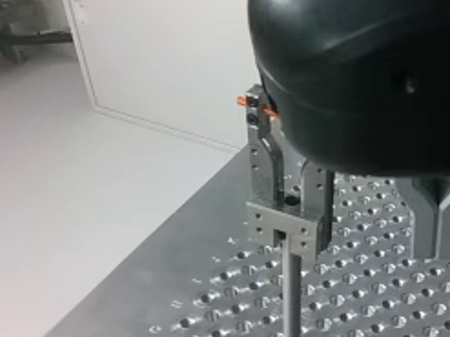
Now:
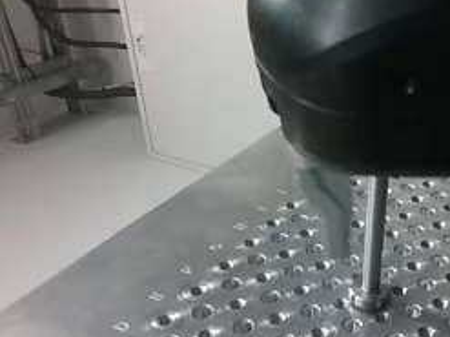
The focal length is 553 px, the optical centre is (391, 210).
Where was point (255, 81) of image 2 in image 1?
[200, 38]
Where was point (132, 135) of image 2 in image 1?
[71, 85]
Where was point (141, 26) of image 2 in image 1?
out of view
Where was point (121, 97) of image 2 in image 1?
[57, 44]
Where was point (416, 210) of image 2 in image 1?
[339, 277]
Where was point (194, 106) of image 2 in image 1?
[136, 61]
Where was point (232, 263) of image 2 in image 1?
out of view
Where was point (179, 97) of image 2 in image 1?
[120, 50]
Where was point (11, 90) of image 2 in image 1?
out of view
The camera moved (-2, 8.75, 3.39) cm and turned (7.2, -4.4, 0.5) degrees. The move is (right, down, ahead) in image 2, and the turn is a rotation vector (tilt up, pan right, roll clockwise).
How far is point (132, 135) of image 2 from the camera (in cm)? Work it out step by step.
Same point in image 1: (71, 85)
Lens distortion: small
Without the rotation = (71, 85) rotated by (-7.2, 4.4, -0.5) degrees = (130, 162)
Disparity in y = 162 - 135 = 27 px
Pixels from centre = 162 - 210 = -48 px
Depth = (focal length * move down - pixels from centre * move ahead) / disparity = (553 * 8.75 - (-48) * 3.39) / 27 = (4838.75 - (-162.72)) / 27 = 5001.47 / 27 = 185.2 cm
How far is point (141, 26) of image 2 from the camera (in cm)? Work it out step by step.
Same point in image 1: out of view, so can't triangulate
Estimated depth ~ 150.1 cm
